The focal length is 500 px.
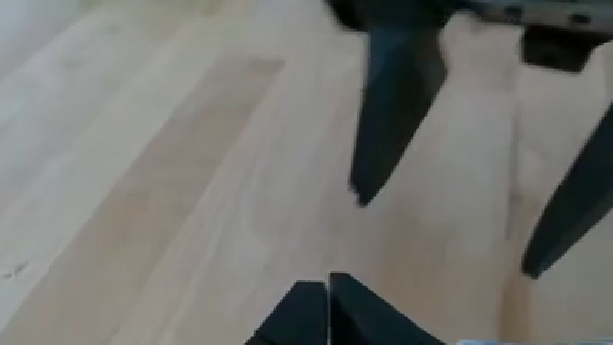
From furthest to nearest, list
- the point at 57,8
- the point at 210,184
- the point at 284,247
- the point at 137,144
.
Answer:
the point at 57,8 > the point at 137,144 > the point at 210,184 > the point at 284,247

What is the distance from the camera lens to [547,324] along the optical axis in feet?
0.602

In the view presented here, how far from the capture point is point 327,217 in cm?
22.7

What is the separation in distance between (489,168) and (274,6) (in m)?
0.219

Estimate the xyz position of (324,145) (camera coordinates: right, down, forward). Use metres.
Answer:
(0.009, -0.014, 0.264)

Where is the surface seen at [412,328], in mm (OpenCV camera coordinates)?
(16, 24, 77)

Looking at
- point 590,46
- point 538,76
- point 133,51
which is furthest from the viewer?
point 133,51

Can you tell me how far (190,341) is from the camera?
0.183 metres

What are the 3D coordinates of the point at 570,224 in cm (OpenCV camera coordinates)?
(6.6, 1.3, 12.9)

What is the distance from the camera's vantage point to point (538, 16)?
16.1 cm

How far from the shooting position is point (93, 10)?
1.332 ft

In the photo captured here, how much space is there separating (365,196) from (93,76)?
239 millimetres

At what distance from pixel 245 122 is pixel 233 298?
116 mm

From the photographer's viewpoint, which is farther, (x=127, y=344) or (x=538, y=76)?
(x=538, y=76)

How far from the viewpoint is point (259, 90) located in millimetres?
305

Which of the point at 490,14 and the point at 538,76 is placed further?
the point at 538,76

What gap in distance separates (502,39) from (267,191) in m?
0.195

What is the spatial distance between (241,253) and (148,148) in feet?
0.309

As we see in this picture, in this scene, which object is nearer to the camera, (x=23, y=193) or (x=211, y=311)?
(x=211, y=311)

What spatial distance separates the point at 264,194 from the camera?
0.239 m

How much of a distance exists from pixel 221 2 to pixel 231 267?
262 mm

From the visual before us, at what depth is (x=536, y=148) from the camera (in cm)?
25.4

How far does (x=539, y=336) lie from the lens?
180 millimetres
